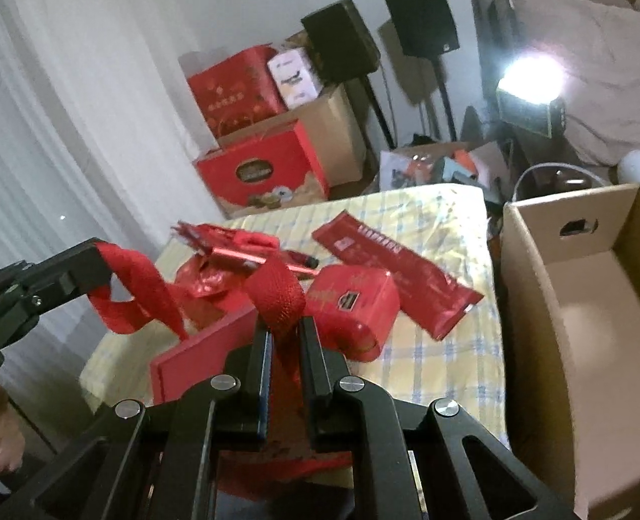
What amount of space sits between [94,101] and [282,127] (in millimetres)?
479

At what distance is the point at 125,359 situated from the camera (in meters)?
0.407

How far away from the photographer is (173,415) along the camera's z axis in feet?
0.218

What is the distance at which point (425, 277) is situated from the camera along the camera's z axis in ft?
1.025

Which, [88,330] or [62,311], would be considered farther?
[88,330]

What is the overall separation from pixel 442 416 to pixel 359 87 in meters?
1.071

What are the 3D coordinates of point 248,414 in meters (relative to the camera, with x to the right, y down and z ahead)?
(-0.017, 0.041, 0.072)

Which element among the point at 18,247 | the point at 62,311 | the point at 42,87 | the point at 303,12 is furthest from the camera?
the point at 303,12

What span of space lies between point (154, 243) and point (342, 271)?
520 mm

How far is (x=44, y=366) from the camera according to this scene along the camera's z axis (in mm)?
465

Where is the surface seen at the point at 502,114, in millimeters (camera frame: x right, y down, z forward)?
(404, -300, 529)

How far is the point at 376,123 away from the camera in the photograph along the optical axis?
1.036m

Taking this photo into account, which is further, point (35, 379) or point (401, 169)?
point (401, 169)

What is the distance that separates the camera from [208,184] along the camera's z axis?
866 mm

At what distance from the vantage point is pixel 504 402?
21.8 centimetres

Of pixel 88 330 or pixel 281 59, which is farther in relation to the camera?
pixel 281 59

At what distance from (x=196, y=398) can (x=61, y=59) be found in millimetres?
709

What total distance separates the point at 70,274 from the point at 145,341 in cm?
35.4

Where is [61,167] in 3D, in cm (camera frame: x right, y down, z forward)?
(-53.4, -18.9, 45.7)

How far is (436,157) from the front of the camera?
762mm

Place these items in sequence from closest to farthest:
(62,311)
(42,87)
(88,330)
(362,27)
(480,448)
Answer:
(480,448), (42,87), (62,311), (88,330), (362,27)

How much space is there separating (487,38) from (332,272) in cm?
102.6

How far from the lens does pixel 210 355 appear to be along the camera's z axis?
7.94 inches
